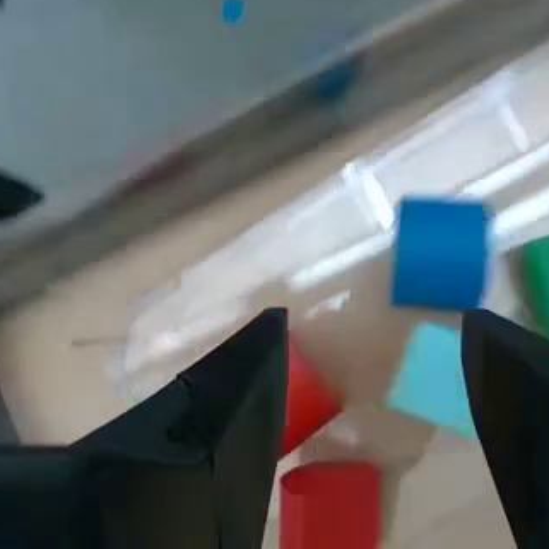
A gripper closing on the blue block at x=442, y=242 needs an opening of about 0.030m.
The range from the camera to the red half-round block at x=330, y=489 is 0.183m.
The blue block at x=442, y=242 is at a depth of 0.179m.
